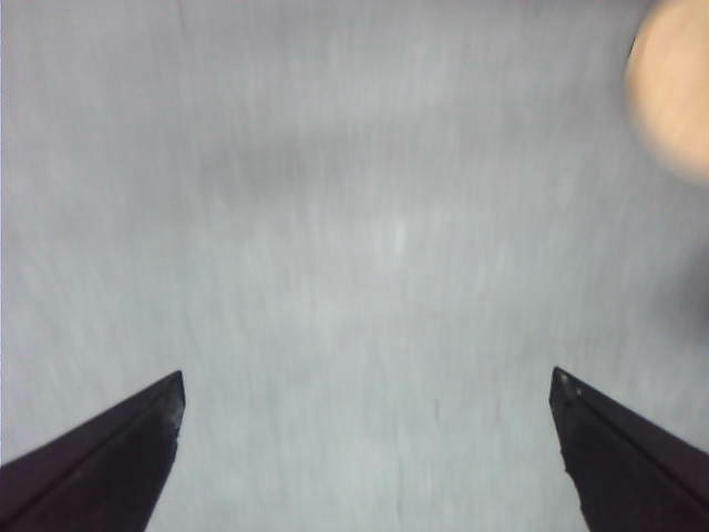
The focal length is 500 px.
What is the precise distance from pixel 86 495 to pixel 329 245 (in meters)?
0.31

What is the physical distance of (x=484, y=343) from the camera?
0.37 m

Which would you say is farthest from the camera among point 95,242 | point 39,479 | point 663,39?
point 95,242

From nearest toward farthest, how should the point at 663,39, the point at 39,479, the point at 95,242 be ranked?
the point at 39,479 < the point at 663,39 < the point at 95,242

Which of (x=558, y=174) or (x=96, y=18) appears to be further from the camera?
(x=96, y=18)

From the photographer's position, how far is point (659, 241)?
36.5cm

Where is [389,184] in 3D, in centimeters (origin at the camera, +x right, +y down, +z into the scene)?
(1.6, -6.2, 38.5)

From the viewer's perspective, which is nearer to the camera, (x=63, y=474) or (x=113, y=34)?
(x=63, y=474)

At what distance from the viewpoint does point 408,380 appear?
14.77 inches

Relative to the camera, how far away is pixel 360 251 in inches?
15.13

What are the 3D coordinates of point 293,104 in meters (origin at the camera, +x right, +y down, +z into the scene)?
(-0.059, -0.126, 0.395)

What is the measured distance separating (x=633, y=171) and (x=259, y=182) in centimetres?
27.9

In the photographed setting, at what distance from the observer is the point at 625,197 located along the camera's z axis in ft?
1.21

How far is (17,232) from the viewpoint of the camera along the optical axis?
1.342 ft

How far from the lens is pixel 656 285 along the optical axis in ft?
1.19

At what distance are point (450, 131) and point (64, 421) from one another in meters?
0.37

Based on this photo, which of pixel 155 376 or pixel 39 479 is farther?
pixel 155 376

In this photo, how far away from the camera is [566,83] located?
37.7 centimetres

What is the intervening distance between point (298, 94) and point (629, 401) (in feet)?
1.10

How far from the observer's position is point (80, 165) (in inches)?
16.04

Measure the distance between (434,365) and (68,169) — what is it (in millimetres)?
330

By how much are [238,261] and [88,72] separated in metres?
0.20

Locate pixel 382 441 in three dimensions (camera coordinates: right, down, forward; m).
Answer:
(0.010, 0.131, 0.374)
